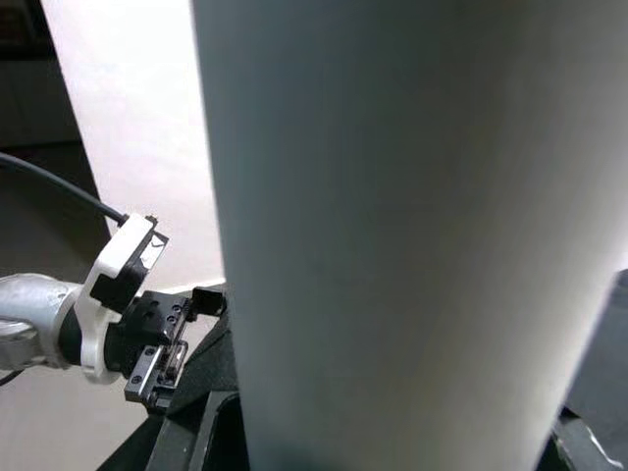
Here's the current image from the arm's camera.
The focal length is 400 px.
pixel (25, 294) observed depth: 27 centimetres
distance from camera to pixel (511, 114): 4 centimetres
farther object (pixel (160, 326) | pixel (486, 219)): pixel (160, 326)
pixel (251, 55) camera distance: 4 centimetres
